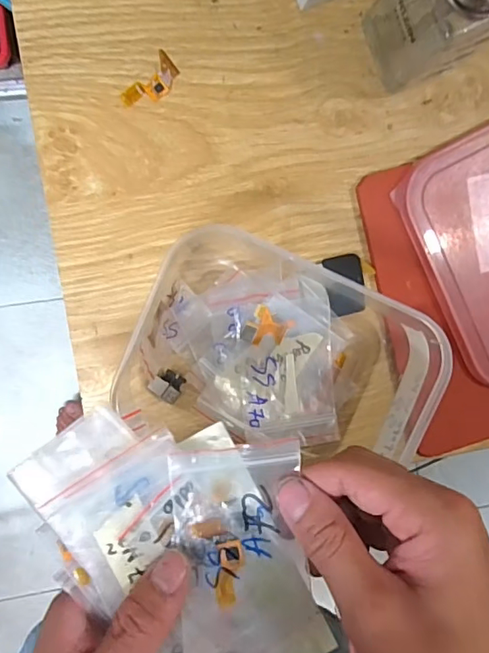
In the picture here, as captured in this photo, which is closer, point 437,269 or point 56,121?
point 56,121

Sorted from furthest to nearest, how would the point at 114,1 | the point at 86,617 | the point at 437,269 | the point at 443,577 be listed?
1. the point at 437,269
2. the point at 114,1
3. the point at 86,617
4. the point at 443,577

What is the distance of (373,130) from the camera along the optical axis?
338 millimetres

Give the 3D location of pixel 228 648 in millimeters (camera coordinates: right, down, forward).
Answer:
(-7, 147, 235)

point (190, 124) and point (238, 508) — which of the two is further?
point (190, 124)

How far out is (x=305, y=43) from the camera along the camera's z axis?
0.324m

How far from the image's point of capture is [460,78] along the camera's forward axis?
340mm

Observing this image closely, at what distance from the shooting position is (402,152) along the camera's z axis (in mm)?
342

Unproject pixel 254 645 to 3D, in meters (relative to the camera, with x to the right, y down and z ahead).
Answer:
(0.004, 0.147, 0.236)

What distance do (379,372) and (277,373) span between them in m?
0.076

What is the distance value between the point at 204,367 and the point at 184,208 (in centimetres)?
10.3

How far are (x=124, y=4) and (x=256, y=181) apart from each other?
0.128m

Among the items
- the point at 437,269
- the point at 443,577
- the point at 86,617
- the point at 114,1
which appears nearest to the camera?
the point at 443,577

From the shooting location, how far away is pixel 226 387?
13.03 inches

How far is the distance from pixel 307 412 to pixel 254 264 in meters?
0.104

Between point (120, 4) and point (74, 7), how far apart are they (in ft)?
0.087

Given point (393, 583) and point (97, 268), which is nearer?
point (393, 583)

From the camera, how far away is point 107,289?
1.076 feet

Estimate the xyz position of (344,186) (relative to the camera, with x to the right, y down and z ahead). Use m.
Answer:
(0.066, -0.093, 0.339)

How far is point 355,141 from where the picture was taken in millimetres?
337

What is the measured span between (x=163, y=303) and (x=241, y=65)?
0.157 m

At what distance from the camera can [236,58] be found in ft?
1.048

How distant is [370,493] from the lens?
221mm
